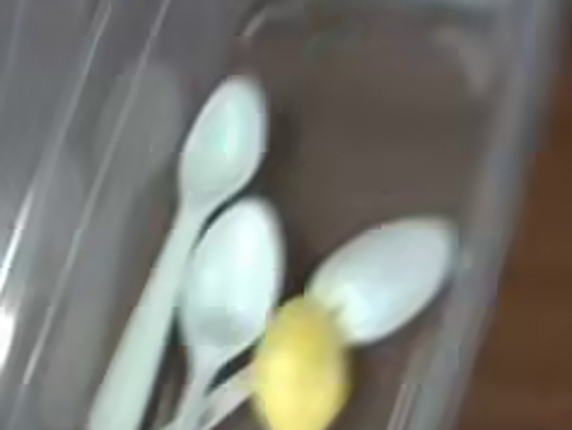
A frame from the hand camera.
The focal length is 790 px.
The spot at (517, 199) sits 31.7 centimetres from the camera.
Looking through the camera, the spot at (126, 329) is about 32.4 centimetres away.
The camera is separated from the spot at (225, 390) by 31.0 centimetres.
The real-world distance between the spot at (351, 419) and the spot at (457, 18) is approximately 16.1 centimetres.
Going straight from the spot at (126, 329) to the spot at (22, 158) covers 9.7 centimetres.
Seen from the camera, the spot at (457, 18) lies at a depth of 32.4 centimetres.
